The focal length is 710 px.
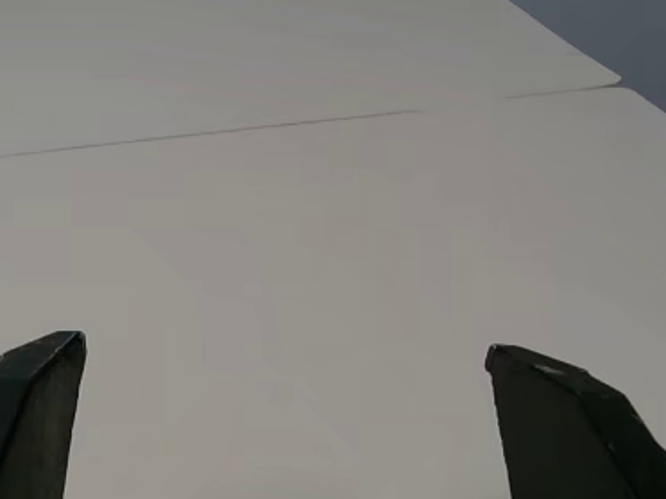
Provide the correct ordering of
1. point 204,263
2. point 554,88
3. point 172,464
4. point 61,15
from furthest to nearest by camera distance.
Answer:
point 61,15 → point 554,88 → point 204,263 → point 172,464

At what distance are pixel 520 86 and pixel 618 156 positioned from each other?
8.8 cm

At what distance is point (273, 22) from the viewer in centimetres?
52.6

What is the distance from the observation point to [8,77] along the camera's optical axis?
46.0 cm

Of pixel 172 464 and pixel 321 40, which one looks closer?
pixel 172 464

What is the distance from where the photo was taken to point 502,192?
1.059 ft

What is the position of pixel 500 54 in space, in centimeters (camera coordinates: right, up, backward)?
(9.9, 11.7, -45.4)

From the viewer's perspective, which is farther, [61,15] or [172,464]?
[61,15]

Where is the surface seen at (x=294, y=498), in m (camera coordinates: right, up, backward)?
(-0.011, -0.070, -0.193)

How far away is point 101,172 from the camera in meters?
0.360

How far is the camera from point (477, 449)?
206 mm

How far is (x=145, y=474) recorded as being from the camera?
201 millimetres

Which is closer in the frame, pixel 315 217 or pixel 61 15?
pixel 315 217

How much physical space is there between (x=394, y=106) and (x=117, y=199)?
162 millimetres

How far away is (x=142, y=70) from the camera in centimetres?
46.4

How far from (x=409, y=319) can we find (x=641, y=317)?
76 millimetres

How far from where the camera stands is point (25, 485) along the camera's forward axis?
3.16 inches

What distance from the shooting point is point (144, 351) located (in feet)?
0.809

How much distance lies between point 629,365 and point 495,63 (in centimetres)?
25.4

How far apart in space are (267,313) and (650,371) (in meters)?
0.126

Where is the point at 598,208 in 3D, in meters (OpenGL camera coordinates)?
(0.107, 0.016, -0.307)

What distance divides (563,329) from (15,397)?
0.665ft

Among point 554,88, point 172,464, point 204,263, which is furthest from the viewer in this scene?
point 554,88
